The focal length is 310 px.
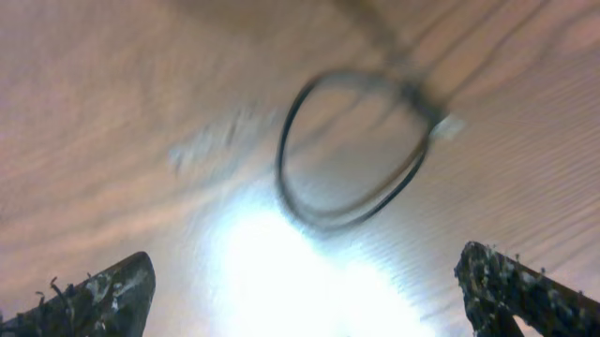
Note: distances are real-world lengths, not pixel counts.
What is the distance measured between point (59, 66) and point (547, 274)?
1.295 feet

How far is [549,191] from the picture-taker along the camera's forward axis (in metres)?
0.225

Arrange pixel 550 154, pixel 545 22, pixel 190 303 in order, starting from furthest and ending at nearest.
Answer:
pixel 190 303, pixel 550 154, pixel 545 22

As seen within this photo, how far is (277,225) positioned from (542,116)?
7.97 inches

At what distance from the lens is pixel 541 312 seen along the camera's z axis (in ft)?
0.200

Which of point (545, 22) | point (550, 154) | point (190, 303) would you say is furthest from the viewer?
point (190, 303)

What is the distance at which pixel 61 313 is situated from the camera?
0.211 ft

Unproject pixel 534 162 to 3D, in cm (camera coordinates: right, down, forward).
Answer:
(17.3, -0.3, 21.9)

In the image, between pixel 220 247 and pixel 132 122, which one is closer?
pixel 132 122

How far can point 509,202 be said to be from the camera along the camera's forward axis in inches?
8.95

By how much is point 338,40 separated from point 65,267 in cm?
27.1

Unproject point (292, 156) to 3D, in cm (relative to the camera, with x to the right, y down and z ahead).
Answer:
(-0.3, -0.7, 21.7)

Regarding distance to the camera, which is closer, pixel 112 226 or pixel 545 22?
pixel 545 22

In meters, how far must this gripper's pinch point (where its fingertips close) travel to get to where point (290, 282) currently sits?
0.162

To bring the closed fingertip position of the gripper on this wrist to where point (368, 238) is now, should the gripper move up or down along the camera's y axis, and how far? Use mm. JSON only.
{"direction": "down", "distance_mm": 20}

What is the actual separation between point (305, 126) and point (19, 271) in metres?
0.256

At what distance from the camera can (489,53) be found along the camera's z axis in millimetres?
198

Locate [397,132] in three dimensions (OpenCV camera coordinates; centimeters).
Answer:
(7.0, -2.4, 21.2)

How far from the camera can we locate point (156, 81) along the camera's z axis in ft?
0.663

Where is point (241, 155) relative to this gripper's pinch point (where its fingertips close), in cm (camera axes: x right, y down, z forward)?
(-3.9, -4.3, 12.1)

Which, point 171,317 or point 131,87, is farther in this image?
point 171,317

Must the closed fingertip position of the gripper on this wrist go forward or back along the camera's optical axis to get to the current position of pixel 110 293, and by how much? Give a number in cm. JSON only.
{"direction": "back", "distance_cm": 1.7}

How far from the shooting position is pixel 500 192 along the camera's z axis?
0.225 metres

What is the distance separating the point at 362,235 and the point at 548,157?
0.146 metres

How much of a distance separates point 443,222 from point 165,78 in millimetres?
226

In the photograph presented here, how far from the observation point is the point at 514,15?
191mm

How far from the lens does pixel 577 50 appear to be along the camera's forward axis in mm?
197
